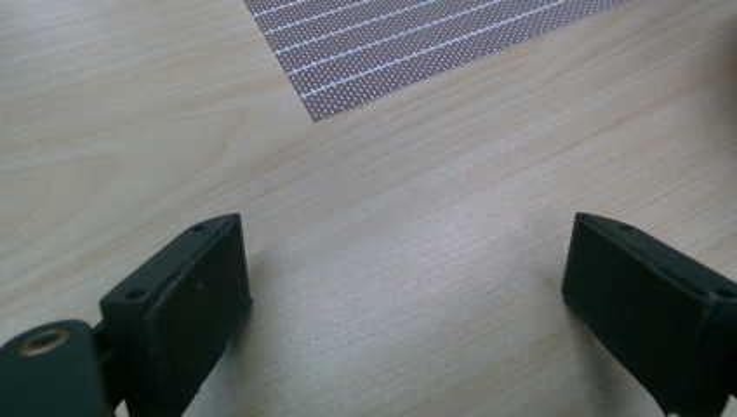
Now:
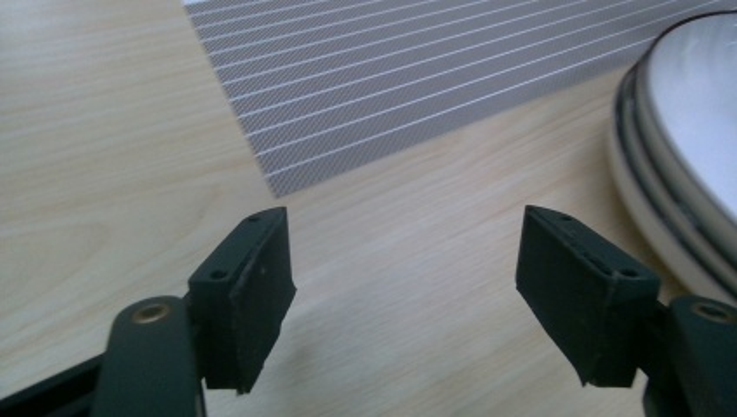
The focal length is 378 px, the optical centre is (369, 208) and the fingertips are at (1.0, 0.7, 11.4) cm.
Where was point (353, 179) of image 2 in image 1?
[409, 97]
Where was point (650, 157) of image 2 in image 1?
out of view
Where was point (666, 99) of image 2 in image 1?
out of view
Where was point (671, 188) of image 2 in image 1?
out of view
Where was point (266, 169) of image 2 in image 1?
[301, 89]
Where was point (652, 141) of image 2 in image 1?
out of view
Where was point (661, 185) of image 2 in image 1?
out of view
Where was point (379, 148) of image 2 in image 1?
[439, 61]
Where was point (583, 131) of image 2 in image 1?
[701, 31]
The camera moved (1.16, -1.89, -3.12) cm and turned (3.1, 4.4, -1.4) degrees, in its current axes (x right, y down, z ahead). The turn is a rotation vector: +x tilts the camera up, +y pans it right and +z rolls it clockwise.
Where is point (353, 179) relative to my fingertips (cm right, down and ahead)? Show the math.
In image 1: (409, 97)
Lens distortion: small
With the camera's turn undone = (409, 97) rotated by (-3.1, -4.4, 1.4) degrees = (382, 120)
Shift in y = 120 - 179 = -59 px
Pixels from centre = 120 - 208 = -88 px
Depth = (focal length * move down - pixels from centre * move ahead) / shift = (378 * (-1.89) - (-88) * (-3.12)) / (-59) = (-714.42 - 274.56) / (-59) = -988.98 / (-59) = 16.8 cm
Right of the camera = (x - centre x) * depth / focal length = (353 - 369) * 16.8 / 378 = -0.7 cm
Down from the camera = (y - centre y) * depth / focal length = (179 - 208) * 16.8 / 378 = -1.3 cm
Offset = (right, down, depth) - fingertips = (-0.7, -1.3, 16.8) - (1.0, 0.7, 11.4) = (-1.7, -2.0, 5.4) cm
Between the fingers? no
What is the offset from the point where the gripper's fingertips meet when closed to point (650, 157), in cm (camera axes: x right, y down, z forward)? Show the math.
In image 1: out of view, so can't triangulate
Depth: about 13.2 cm
Right of the camera = (x - centre x) * depth / focal length = (650 - 369) * 13.2 / 378 = 9.8 cm
Down from the camera = (y - centre y) * depth / focal length = (157 - 208) * 13.2 / 378 = -1.8 cm
Offset = (right, down, depth) - fingertips = (9.8, -1.8, 13.2) - (1.0, 0.7, 11.4) = (8.8, -2.5, 1.8) cm
Between the fingers? no
